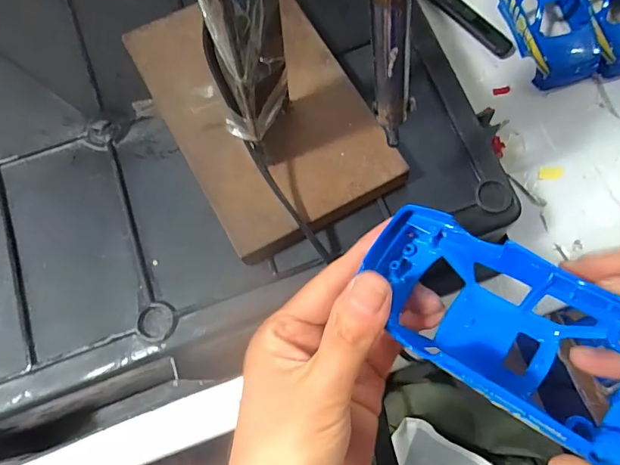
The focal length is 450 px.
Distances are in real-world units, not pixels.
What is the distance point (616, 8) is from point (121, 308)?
44.6 centimetres

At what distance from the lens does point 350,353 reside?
159 mm

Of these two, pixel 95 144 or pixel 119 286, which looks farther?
pixel 95 144

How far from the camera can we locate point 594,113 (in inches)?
13.70

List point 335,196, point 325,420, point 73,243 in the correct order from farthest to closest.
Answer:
point 73,243 → point 335,196 → point 325,420

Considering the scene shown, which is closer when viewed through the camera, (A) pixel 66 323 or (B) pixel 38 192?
(A) pixel 66 323

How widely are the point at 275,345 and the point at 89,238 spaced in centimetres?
13.2

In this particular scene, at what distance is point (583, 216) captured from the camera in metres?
0.324

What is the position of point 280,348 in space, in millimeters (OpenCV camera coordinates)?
(-12, 49, 189)

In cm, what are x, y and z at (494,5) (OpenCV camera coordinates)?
(15.9, -19.4, 37.6)

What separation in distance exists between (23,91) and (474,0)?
0.346 metres

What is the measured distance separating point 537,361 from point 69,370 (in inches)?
8.75

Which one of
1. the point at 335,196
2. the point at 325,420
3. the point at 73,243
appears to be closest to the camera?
the point at 325,420

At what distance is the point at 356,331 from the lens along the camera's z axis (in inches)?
6.22

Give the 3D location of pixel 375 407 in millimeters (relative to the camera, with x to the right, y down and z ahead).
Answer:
(31, 82, 205)

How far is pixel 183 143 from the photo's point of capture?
0.250 m

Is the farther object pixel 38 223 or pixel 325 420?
pixel 38 223

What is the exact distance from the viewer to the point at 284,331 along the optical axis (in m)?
0.193

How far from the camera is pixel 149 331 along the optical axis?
23.5 cm

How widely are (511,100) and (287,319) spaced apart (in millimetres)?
277

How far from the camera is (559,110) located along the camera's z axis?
349 millimetres

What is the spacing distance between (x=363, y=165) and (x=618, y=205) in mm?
224

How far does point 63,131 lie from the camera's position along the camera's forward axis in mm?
279
